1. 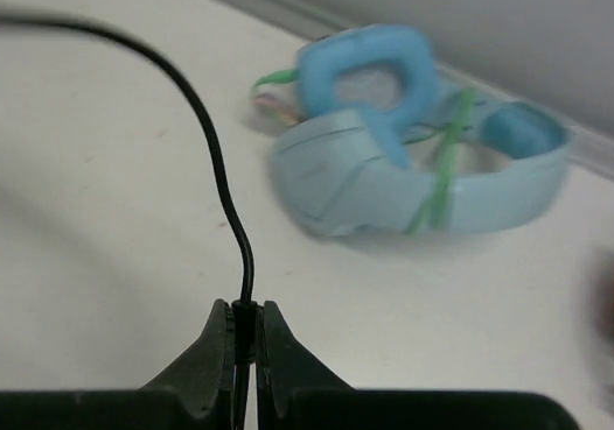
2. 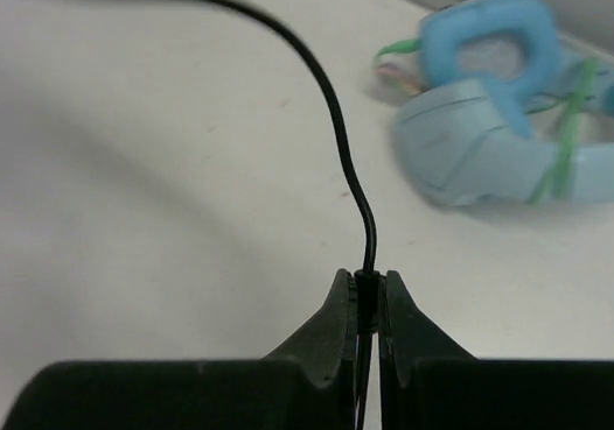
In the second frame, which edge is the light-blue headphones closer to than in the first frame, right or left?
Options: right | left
right
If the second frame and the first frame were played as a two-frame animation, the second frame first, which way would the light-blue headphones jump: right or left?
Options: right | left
left
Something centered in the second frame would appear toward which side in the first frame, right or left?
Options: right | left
left
